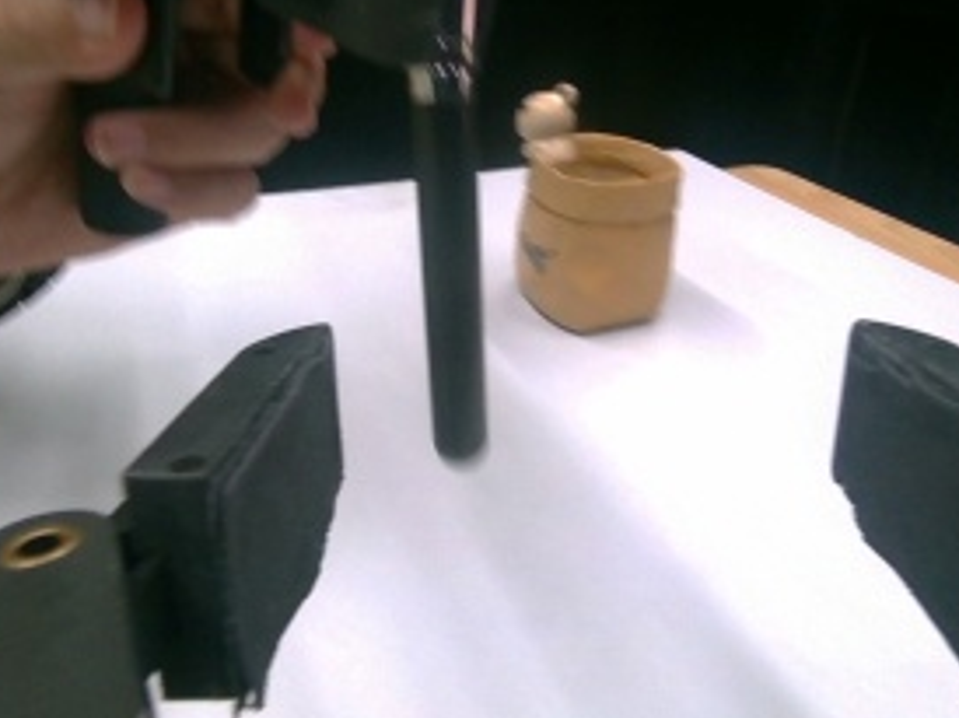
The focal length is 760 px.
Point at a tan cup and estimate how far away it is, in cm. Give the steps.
Position in the image: (596, 232)
Opposite edges: (518, 225), (668, 241)
Span in pixels = √((668 - 518)² + (241 - 225)²) = 151 px
Actual span ≈ 7.2 cm
Distance = focal length × actual span / span in pixels = 760 × 7.2 / 151 = 36.2 cm
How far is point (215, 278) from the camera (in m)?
0.402
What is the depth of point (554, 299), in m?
0.366
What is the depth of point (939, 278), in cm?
44.7
